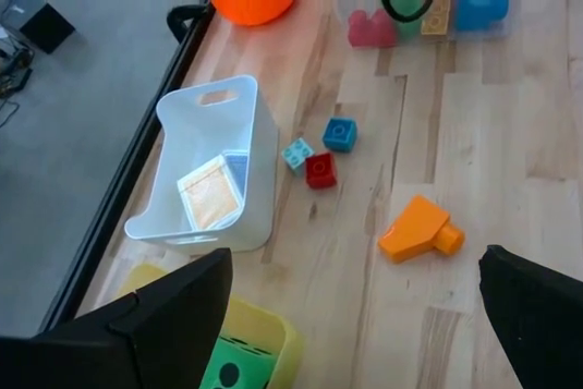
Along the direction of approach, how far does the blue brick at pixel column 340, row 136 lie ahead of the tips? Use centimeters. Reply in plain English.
Along where the gripper points, the separation between its tips and the blue brick at pixel column 340, row 136 is 31.6 cm.
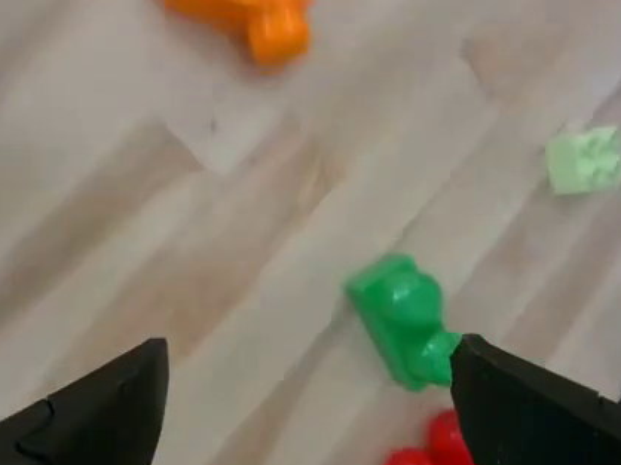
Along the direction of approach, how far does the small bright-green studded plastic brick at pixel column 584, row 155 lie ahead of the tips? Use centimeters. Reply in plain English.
Along where the gripper points, the separation between its tips and the small bright-green studded plastic brick at pixel column 584, row 155 is 16.8 cm.
